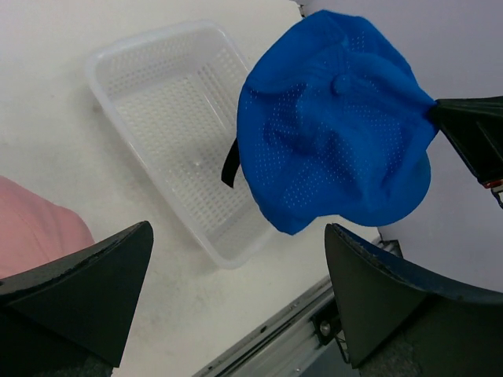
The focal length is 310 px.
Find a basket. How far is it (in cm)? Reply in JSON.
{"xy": [165, 102], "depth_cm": 54.0}
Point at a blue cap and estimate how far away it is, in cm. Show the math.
Position in the image: (334, 118)
Edges: (264, 215), (404, 59)
Size in pixels = sqrt((404 - 264)**2 + (215 - 59)**2) = 210 px
True size ~ 18.2 cm
Depth = focal length * true size / size in pixels = 310 * 18.2 / 210 = 26.9 cm
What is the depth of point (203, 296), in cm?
51.6
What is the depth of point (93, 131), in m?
0.462
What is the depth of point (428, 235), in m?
0.822
